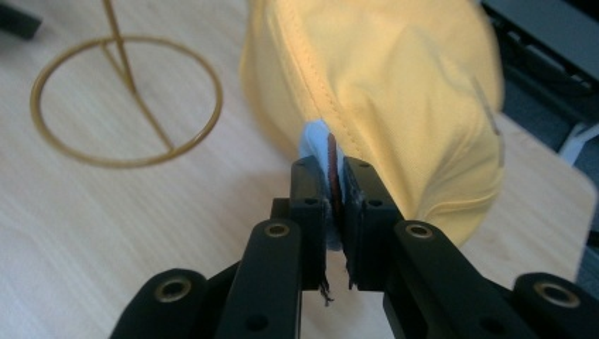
Between point (130,130) and point (228,44), the more distant from the lens is point (228,44).
Point (548,253) appears at a camera distance of 310 mm.
The depth of point (50,195) is 230 mm.
Point (228,44) and point (506,96) are 1584 mm apart.
From the lens, point (506,96) is about 1481 mm away.
The distance between the lens and point (199,72) is 319 mm.
Along the camera's viewing axis, point (543,270) is 299 mm out.
The direct distance between point (130,130) and point (199,72) works out to 95 mm.
